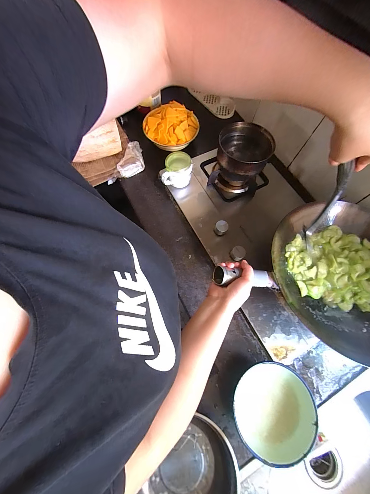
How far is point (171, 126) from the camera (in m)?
0.69
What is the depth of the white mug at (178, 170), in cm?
67.5
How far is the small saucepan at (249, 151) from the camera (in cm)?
63.9
